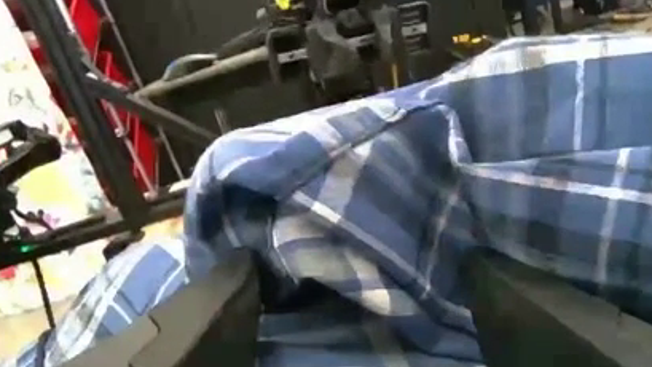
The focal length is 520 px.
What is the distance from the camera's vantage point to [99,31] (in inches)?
95.81

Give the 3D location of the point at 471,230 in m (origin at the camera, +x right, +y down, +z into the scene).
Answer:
(0.029, 0.009, 0.102)

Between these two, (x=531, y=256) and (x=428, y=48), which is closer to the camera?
(x=531, y=256)

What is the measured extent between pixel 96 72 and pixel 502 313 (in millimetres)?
757

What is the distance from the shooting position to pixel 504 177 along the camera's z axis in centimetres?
9.5

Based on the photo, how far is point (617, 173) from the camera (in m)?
0.089

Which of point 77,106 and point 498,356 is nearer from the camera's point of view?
point 498,356

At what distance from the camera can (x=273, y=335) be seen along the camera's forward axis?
10.2 centimetres

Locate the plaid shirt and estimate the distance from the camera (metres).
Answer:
(362, 326), 0.104 metres

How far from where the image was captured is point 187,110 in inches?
51.87

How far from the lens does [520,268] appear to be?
9.2cm

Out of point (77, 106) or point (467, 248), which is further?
point (77, 106)

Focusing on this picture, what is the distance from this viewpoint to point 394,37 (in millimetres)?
573

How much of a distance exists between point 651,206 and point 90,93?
758mm

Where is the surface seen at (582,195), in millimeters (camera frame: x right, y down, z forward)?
(44, 2, 89)

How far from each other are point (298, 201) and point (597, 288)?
55 mm

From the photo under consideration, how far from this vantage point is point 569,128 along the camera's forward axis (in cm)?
9.9

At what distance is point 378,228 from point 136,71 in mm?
2699
